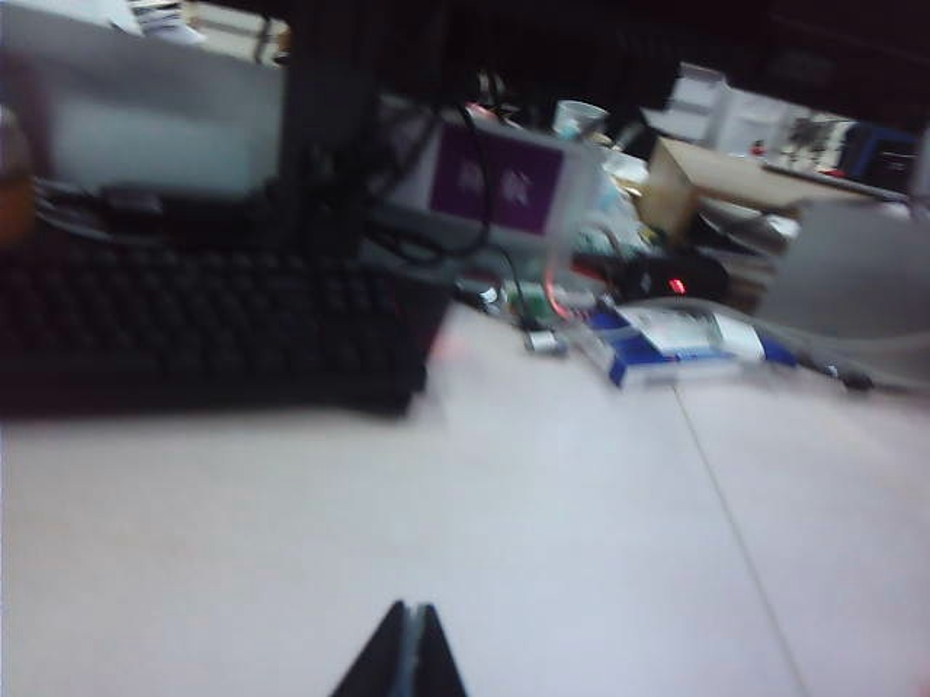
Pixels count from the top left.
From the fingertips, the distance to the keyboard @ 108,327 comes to 0.387 m.
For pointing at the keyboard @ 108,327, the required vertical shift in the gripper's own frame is down.
